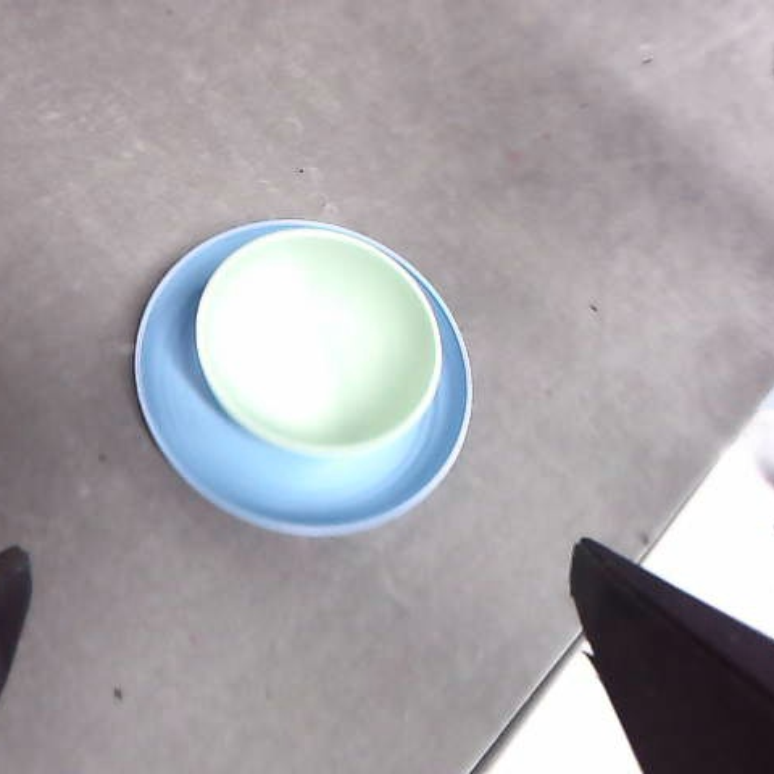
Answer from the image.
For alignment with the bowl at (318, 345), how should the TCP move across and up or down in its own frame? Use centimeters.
0.8 to the right; 6.5 down
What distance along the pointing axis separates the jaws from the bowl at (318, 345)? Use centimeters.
33.5
